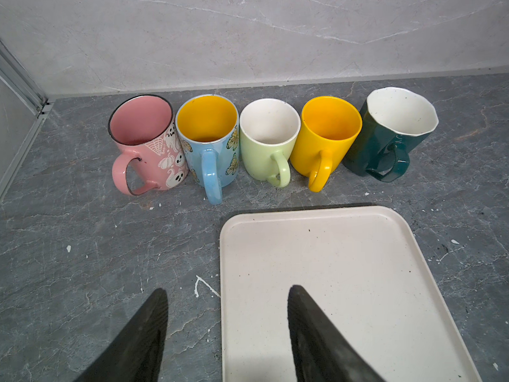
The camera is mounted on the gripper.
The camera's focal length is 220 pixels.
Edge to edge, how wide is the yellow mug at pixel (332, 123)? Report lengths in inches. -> 2.8 in
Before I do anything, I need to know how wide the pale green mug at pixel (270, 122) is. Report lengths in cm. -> 7.1 cm
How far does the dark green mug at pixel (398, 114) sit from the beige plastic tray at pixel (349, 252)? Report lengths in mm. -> 203 mm
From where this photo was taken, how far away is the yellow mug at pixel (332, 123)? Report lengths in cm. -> 34.0 cm
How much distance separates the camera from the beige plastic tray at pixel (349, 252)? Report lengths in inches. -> 11.9 in
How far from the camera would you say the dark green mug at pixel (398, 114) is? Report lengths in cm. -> 31.8 cm
